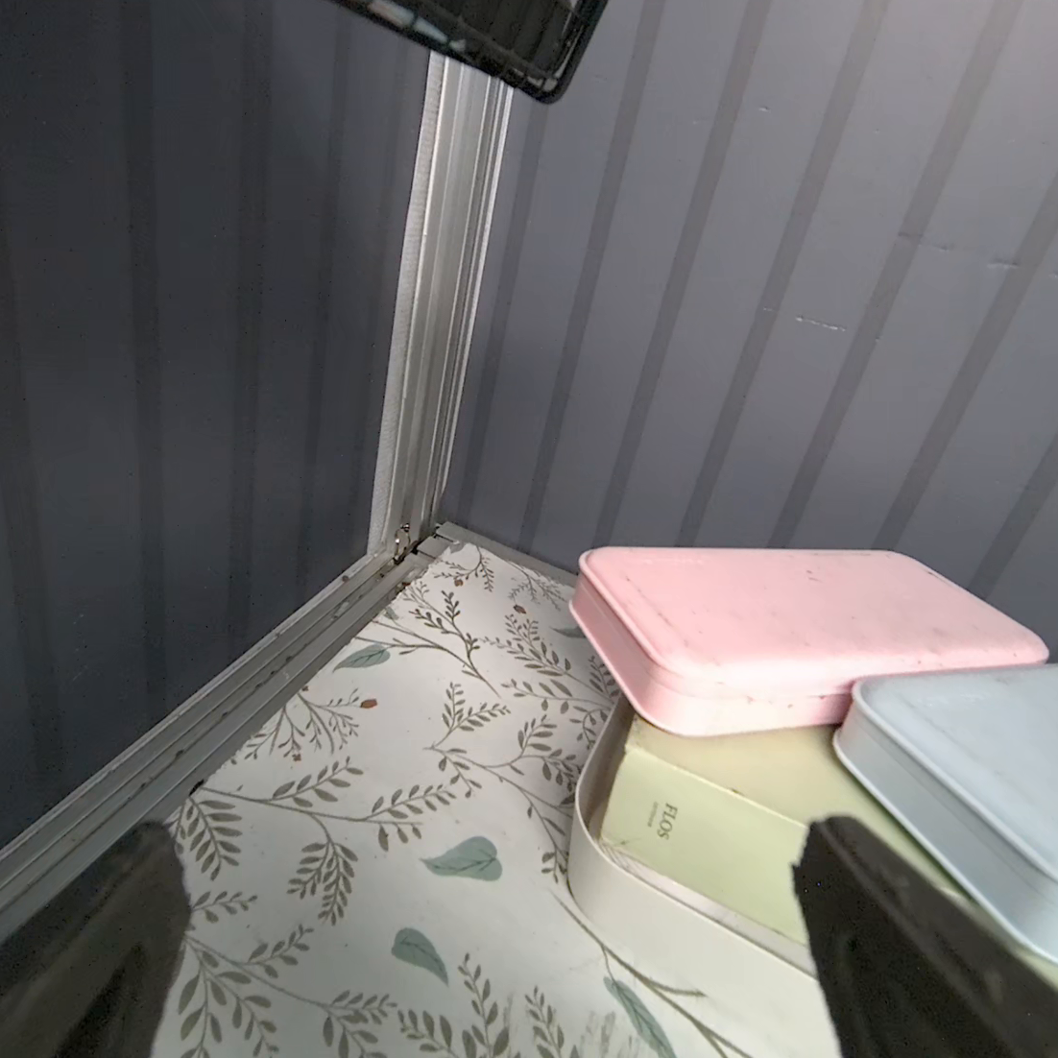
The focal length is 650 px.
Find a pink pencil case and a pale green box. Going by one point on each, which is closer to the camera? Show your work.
Pink pencil case: pixel (794, 637), depth ≈ 24.3 cm
Pale green box: pixel (684, 807), depth ≈ 21.6 cm
Comparison: 21.6 < 24.3
Closer: pale green box
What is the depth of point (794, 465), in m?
0.411
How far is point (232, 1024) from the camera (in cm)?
20.1
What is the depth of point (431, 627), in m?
0.395
